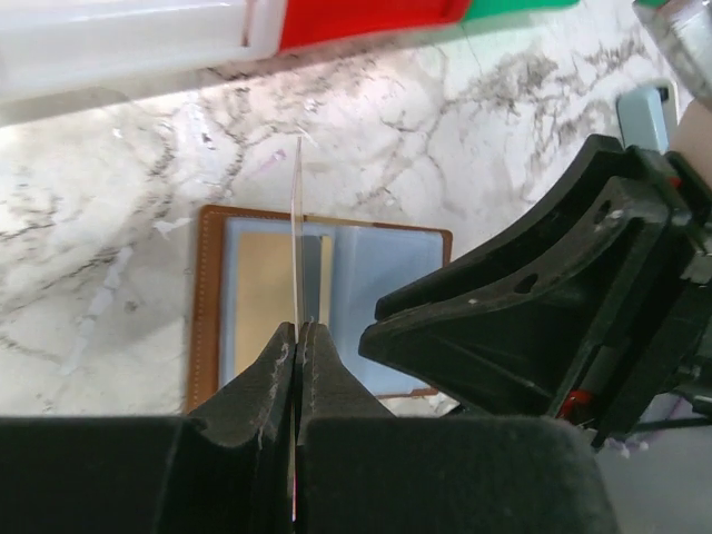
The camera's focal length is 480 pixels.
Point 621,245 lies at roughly 14 centimeters from the camera.
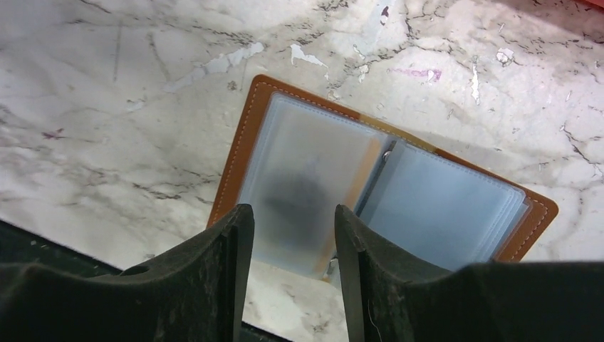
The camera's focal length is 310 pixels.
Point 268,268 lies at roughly 20 centimeters from the camera.
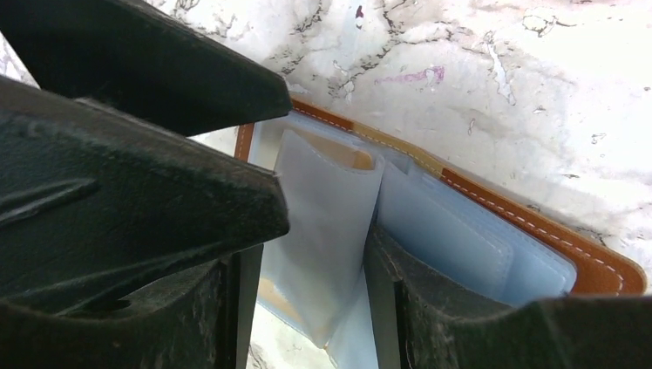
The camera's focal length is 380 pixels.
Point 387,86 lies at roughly 14 centimeters from the camera.
